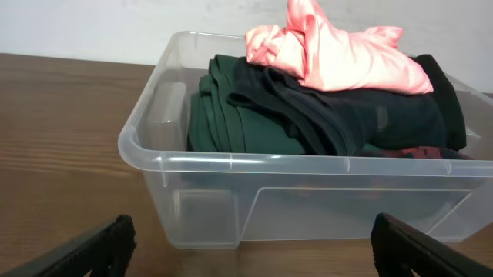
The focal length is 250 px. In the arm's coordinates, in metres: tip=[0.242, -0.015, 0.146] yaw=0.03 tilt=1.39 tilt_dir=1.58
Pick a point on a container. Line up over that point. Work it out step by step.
Container: pixel (232, 201)
Going straight down, the gripper lands: below the image
Gap right in the image ≈ -0.002 m
Gap up in the image ≈ 0.073 m
Image right, in the arm's axes = (cos(yaw), sin(yaw)) = (cos(0.03), sin(0.03)) = (1.000, 0.030)
Image up, in the arm's axes = (-sin(yaw), cos(yaw)) = (-0.030, 1.000)
Move = gap right × image right + gap up × image up = -0.002 × (1.000, 0.030) + 0.073 × (-0.030, 1.000) = (-0.004, 0.073) m
Target = tip + move = (0.242, -0.015) + (-0.004, 0.073) = (0.238, 0.058) m
Distance to move = √((-0.004)² + 0.073²) = 0.073 m
Lined up already (within 0.02 m)? 0.073 ≥ 0.02, so no
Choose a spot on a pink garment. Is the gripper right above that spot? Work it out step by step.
Pink garment: pixel (340, 57)
Going straight down, the gripper lands: below the image
Gap right in the image ≈ 0.087 m
Gap up in the image ≈ 0.181 m
Image right, in the arm's axes = (cos(yaw), sin(yaw)) = (cos(0.03), sin(0.03)) = (1.000, 0.030)
Image up, in the arm's axes = (-sin(yaw), cos(yaw)) = (-0.030, 1.000)
Move = gap right × image right + gap up × image up = 0.087 × (1.000, 0.030) + 0.181 × (-0.030, 1.000) = (0.082, 0.184) m
Target = tip + move = (0.242, -0.015) + (0.082, 0.184) = (0.324, 0.169) m
Distance to move = √(0.082² + 0.184²) = 0.201 m
Lined up (within 0.02 m)? 0.201 ≥ 0.02, so no
